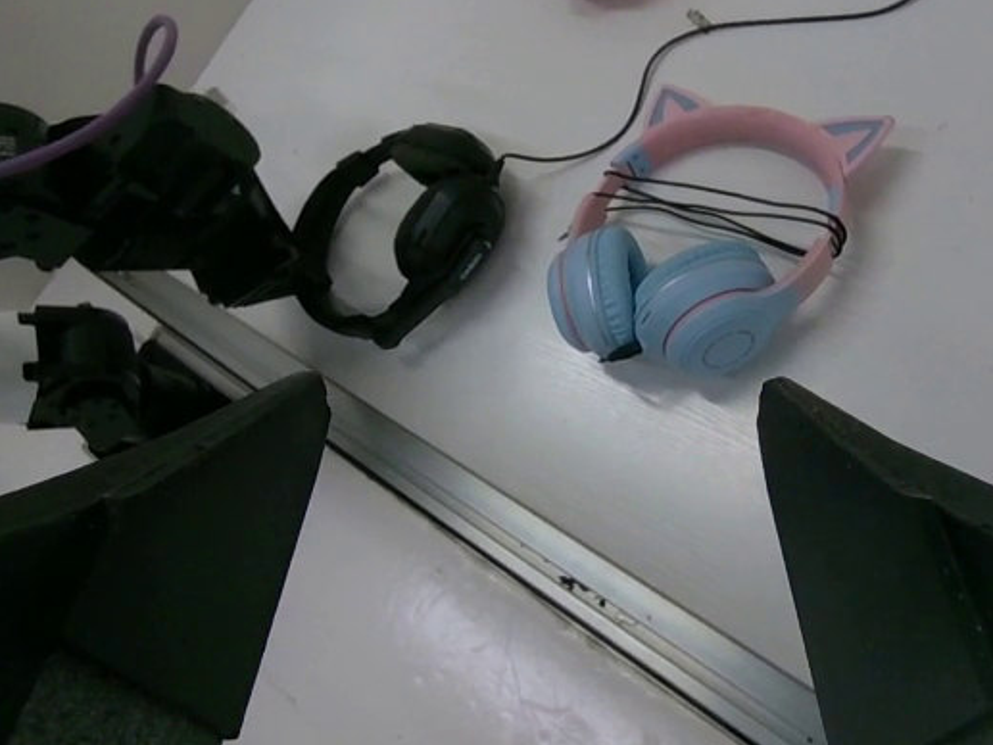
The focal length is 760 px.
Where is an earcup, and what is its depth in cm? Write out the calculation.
Position in the image: (596, 275)
Opposite edges: (583, 350), (605, 227)
Size in pixels = sqrt((605 - 583)^2 + (350 - 227)^2) = 125 px
Real size ≈ 7.8 cm
Distance from the camera = focal length * real size / size in pixels = 760 * 7.8 / 125 = 47.4 cm
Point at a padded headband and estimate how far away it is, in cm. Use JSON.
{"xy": [834, 146], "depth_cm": 47.1}
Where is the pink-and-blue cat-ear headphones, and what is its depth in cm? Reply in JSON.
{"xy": [702, 310], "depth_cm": 42.1}
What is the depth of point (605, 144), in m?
0.581
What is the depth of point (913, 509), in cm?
8.3
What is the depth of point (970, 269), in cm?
44.4
